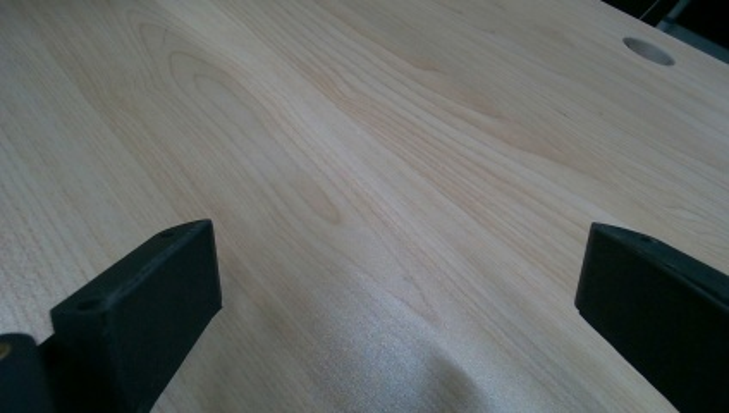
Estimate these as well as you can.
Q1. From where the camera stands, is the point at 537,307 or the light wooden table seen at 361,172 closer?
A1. the point at 537,307

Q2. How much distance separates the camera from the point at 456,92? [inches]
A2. about 8.6 in

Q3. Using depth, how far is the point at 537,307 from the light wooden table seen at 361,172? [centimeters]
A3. about 8.5 cm

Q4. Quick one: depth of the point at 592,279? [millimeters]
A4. about 85 mm

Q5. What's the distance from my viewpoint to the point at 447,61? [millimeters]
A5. about 242 mm

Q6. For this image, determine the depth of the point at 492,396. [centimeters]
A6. about 11.1 cm

